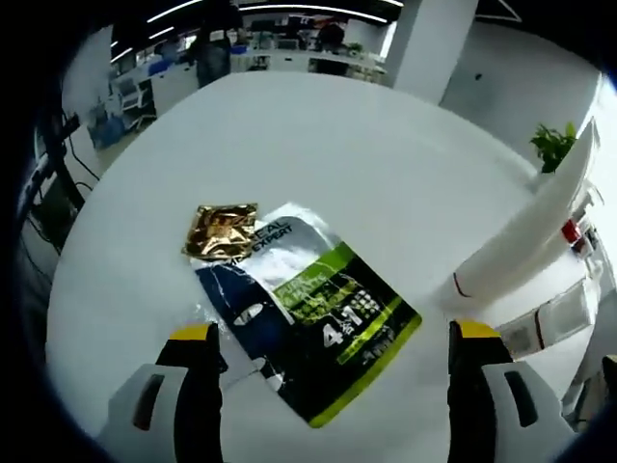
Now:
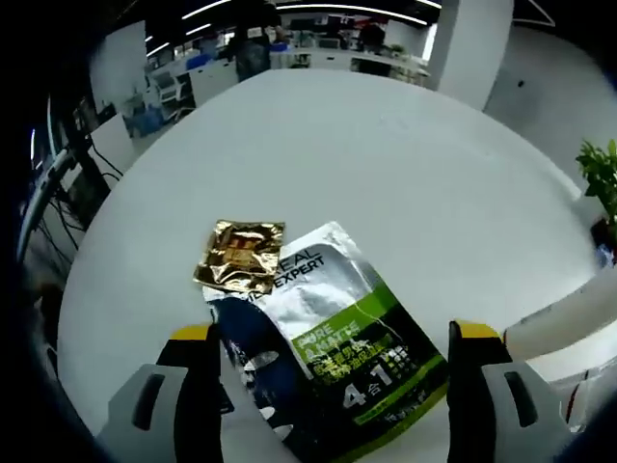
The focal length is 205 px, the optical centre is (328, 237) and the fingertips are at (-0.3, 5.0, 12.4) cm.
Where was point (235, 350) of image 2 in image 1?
[225, 309]
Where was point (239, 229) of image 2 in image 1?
[218, 211]
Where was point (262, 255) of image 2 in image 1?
[240, 228]
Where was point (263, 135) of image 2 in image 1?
[232, 134]
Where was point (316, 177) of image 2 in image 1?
[281, 166]
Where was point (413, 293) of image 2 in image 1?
[371, 250]
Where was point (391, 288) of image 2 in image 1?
[350, 246]
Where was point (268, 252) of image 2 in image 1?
[245, 225]
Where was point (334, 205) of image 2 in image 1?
[300, 188]
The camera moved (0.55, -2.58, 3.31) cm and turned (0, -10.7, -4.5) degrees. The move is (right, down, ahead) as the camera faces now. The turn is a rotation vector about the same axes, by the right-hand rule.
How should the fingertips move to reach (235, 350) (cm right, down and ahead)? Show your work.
Same point in image 1: (225, 309)
Lens distortion: too large to triangulate
Depth ≈ 10.6 cm
Right of the camera ≈ -5.9 cm
Down from the camera ≈ 7.2 cm
From the fingertips = (right, down, depth) - fingertips = (-5.9, 7.2, 10.6) - (-0.3, 5.0, 12.4) = (-5.6, 2.2, -1.8) cm
Is that point where the fingertips would close? no
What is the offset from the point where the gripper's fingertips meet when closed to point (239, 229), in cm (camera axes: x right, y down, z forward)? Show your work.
Same point in image 1: (218, 211)
Lens distortion: too large to triangulate
Depth ≈ 15.8 cm
Right of the camera ≈ -7.3 cm
Down from the camera ≈ -0.7 cm
From the fingertips = (right, down, depth) - fingertips = (-7.3, -0.7, 15.8) - (-0.3, 5.0, 12.4) = (-7.0, -5.7, 3.4) cm
Is that point where the fingertips would close? no
